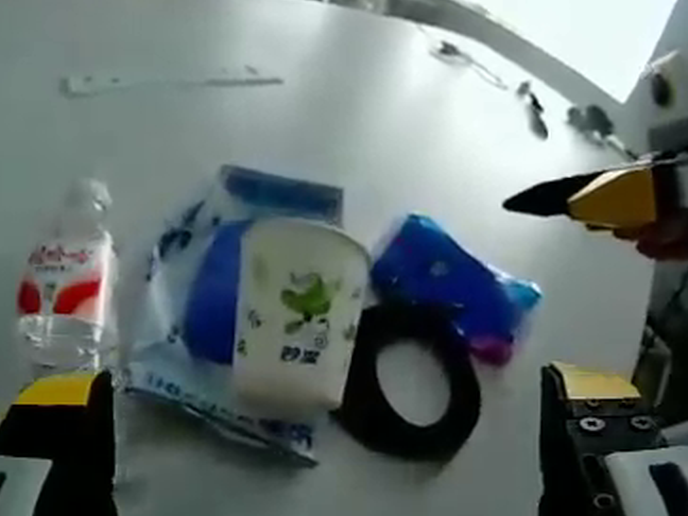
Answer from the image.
The long ruler seen at (172, 82) or the white paper cup seen at (292, 341), which one's closer?
the white paper cup
What's the distance from my viewpoint to the blue tissue pack seen at (450, 284)?
about 30.7 centimetres
How far is the long ruler seen at (172, 82) from the white paper cup seen at (292, 341)?
about 38.9 centimetres
Where along the depth axis is the surface at (186, 120), counting from the camera?
about 36.8 centimetres
I want to know how far the surface at (462, 354) is from the camera.
about 27.2 centimetres
How far into the scene is the surface at (337, 384), counting from the camera?
about 17.7 centimetres
In the actual world, the surface at (462, 354) is how far from the blue tissue pack seen at (450, 284)?
about 5.9 centimetres
Does the surface at (634, 86) lie farther from the camera than the surface at (231, 146)?
yes
